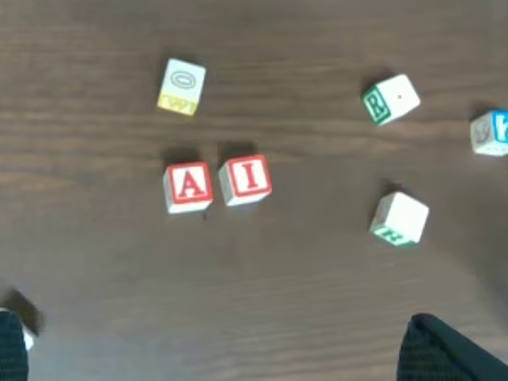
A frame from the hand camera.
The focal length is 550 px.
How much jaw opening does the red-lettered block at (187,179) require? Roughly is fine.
I'd say 3cm.
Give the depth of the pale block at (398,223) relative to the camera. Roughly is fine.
Roughly 42cm.
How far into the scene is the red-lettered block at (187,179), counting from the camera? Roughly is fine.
It's roughly 40cm from the lens.
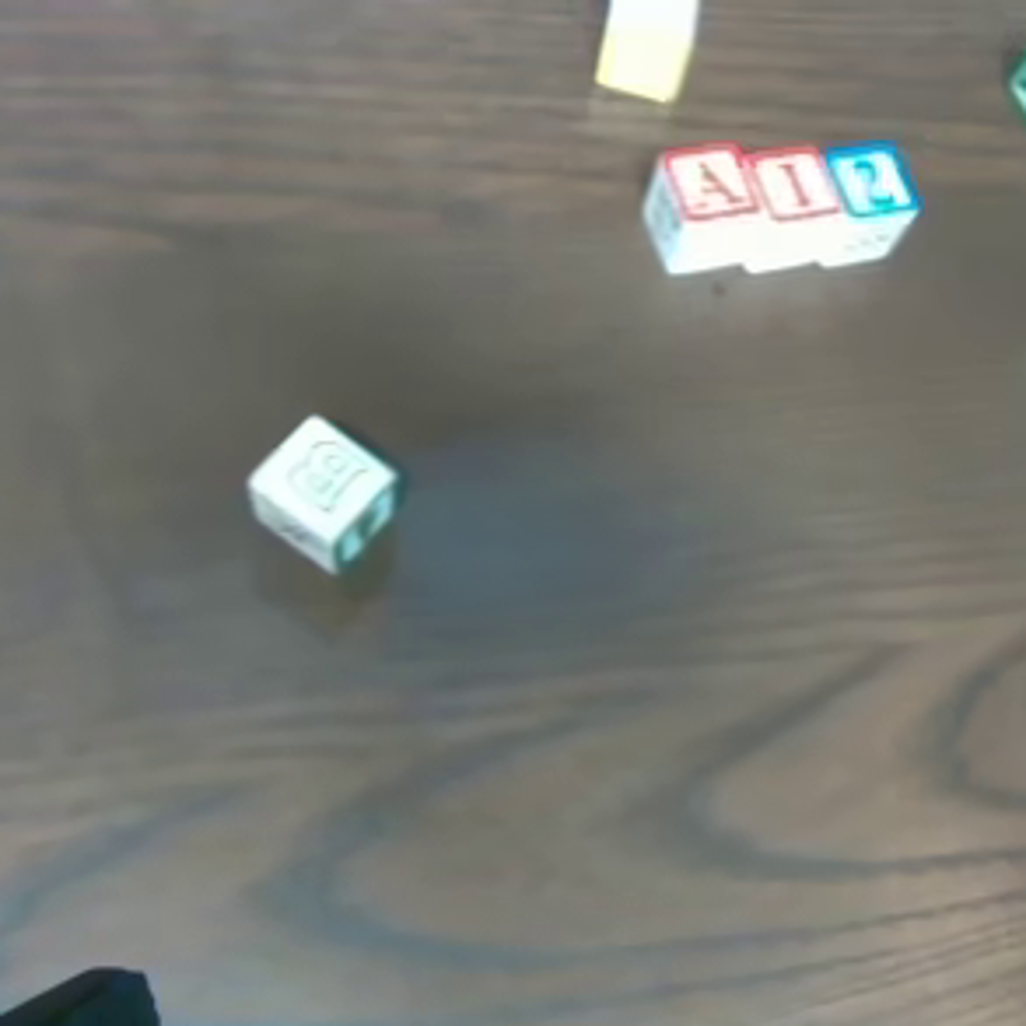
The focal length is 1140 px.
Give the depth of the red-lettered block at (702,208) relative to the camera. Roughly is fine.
Roughly 39cm.
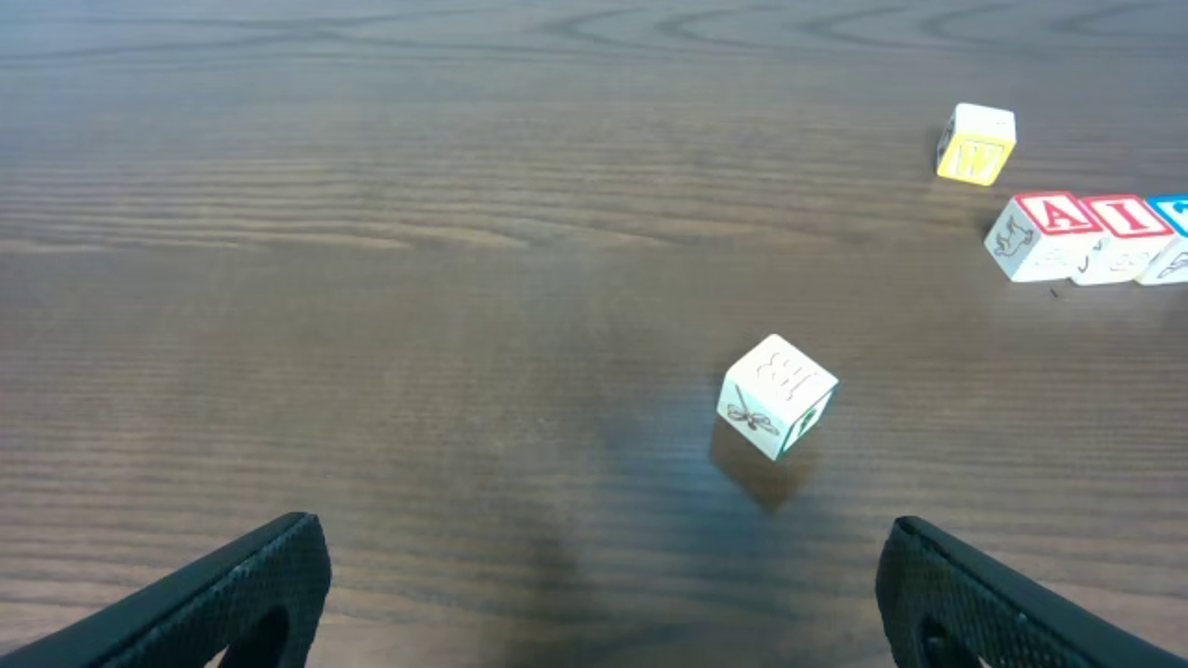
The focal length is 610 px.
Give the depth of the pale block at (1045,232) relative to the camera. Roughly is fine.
Roughly 27cm.
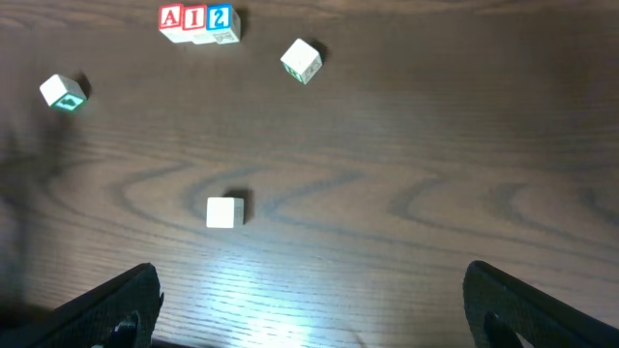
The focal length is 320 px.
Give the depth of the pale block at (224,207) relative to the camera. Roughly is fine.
Roughly 32cm.
